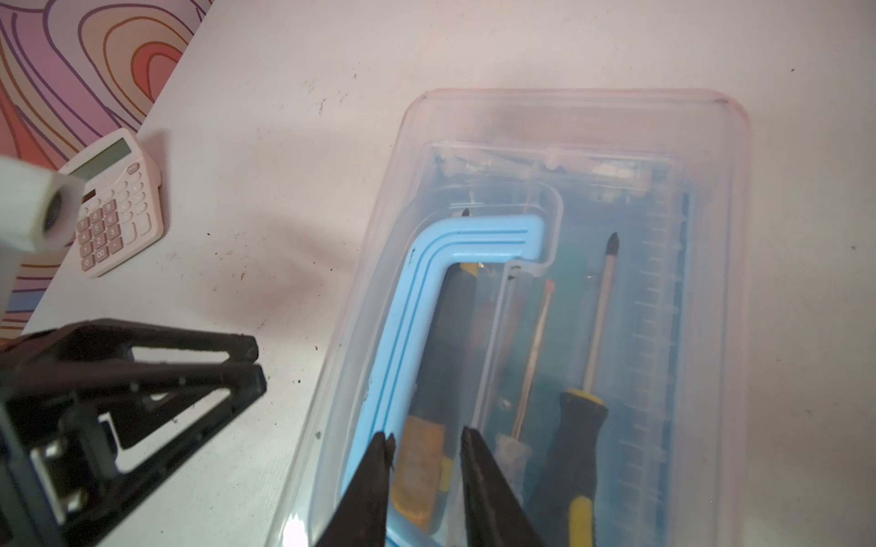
The separation between the fingertips and the blue handle at column 494, row 240 measures 0.103 m.
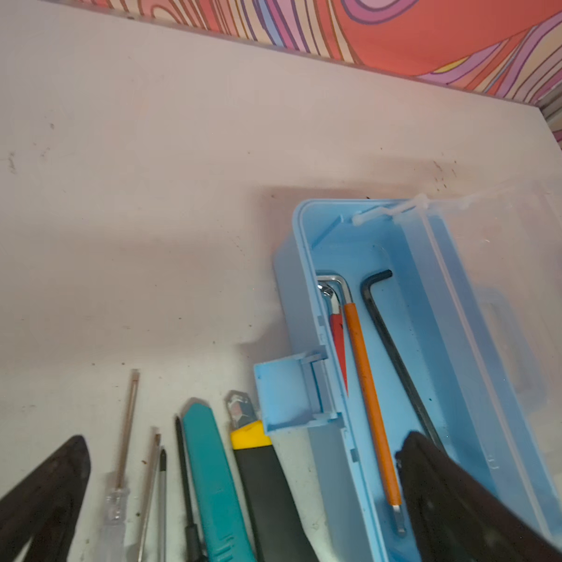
The separation between the fingertips and the yellow-and-black utility knife at column 281, row 541 measures 0.177 m.
